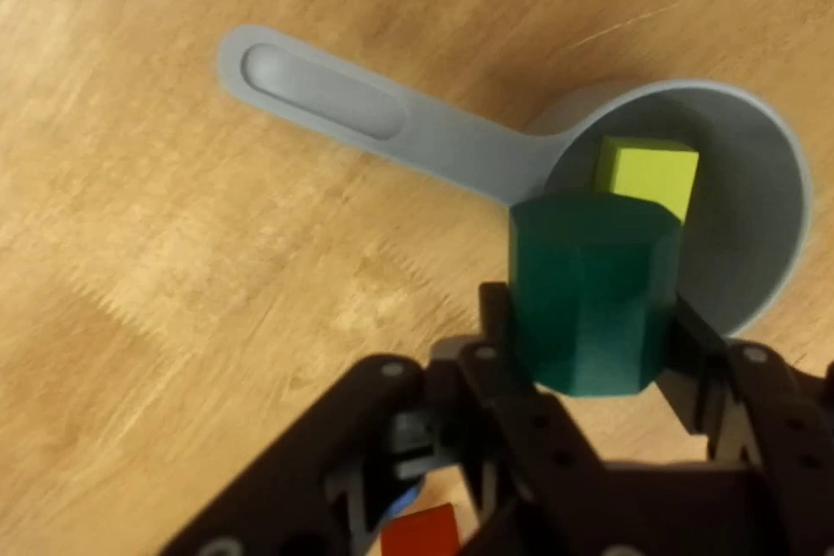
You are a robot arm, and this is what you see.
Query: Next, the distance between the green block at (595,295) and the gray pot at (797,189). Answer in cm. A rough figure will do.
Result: 9cm
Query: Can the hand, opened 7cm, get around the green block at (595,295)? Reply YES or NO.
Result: YES
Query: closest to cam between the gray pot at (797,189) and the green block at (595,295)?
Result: the green block
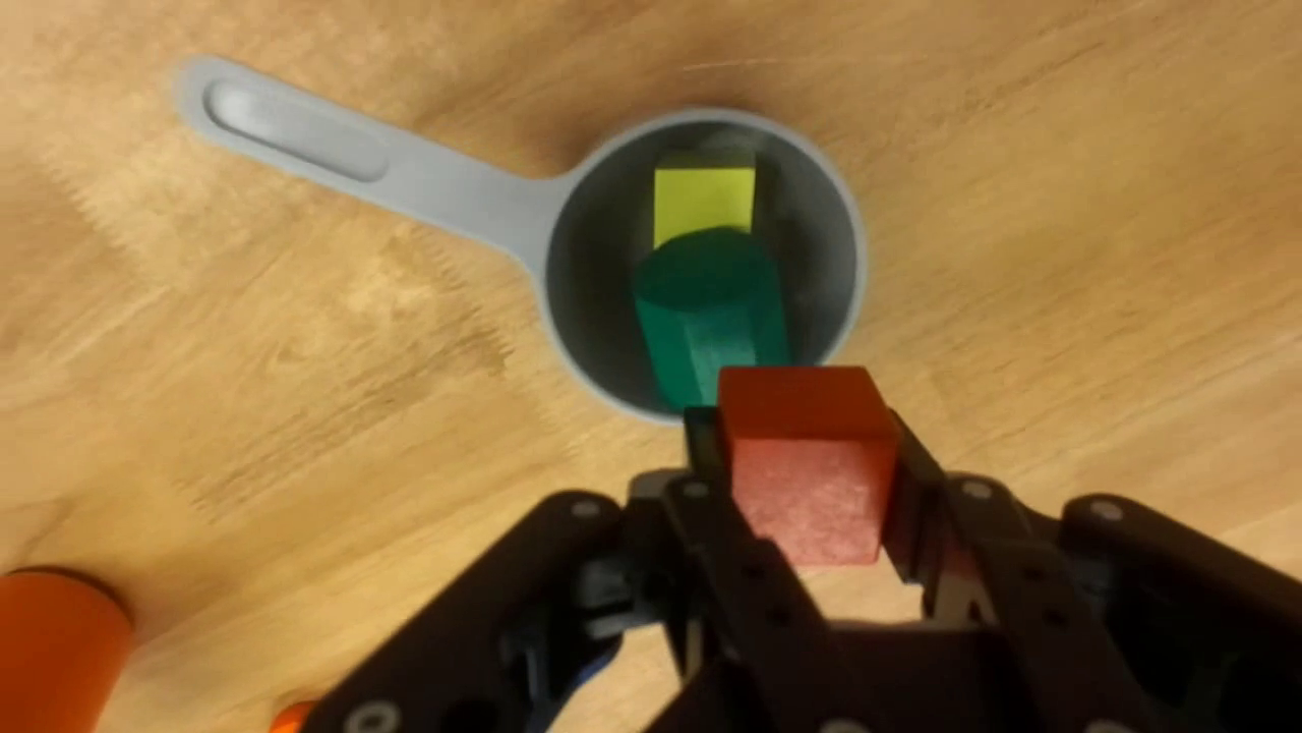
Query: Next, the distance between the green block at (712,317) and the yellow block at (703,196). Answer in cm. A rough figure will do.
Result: 4cm
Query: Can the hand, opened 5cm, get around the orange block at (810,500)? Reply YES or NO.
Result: YES
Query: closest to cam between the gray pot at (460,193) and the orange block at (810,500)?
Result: the orange block
